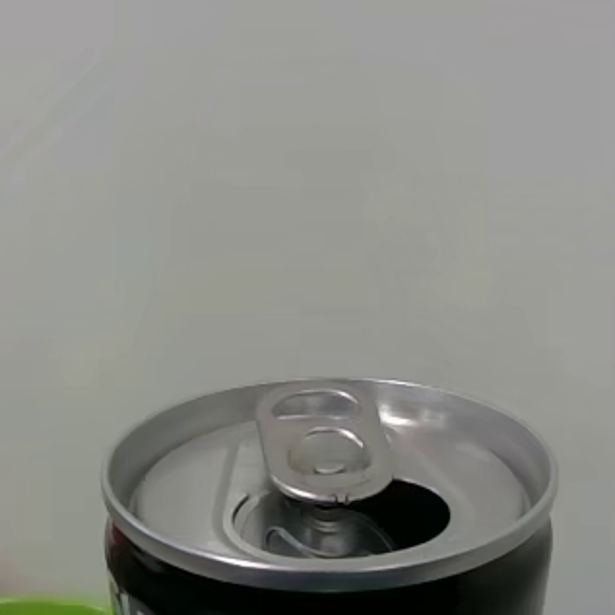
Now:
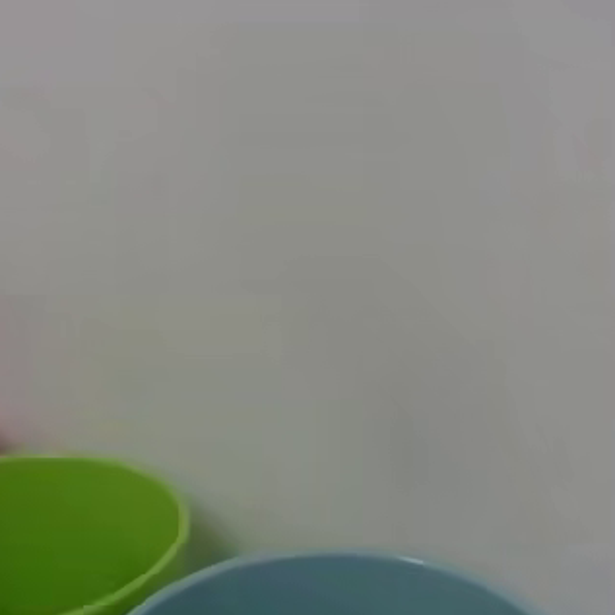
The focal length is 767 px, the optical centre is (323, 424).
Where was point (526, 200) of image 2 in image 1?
[503, 288]
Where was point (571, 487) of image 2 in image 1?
out of view
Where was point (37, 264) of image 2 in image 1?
out of view
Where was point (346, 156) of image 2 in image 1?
[284, 249]
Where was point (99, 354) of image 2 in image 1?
[47, 483]
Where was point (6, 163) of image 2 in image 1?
out of view
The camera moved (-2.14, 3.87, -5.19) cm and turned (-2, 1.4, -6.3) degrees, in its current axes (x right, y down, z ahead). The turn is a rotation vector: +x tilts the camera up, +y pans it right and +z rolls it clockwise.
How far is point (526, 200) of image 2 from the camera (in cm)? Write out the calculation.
Match in image 1: (503, 288)
Lens distortion: small
Without the rotation = (503, 288) rotated by (2, -1.4, 6.3) degrees = (500, 281)
Shift in y = 281 − 200 = 81 px
Pixels from centre = 281 − 424 = -143 px
Depth = (focal length × move down − pixels from centre × move ahead) / shift = (767 × 3.87 − (-143) × (-5.19)) / 81 = (2968.29 − 742.17) / 81 = 2226.12 / 81 = 27.5 cm
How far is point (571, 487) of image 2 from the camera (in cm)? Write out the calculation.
Match in image 1: out of view, so can't triangulate
Depth by eye ≈ 29.1 cm
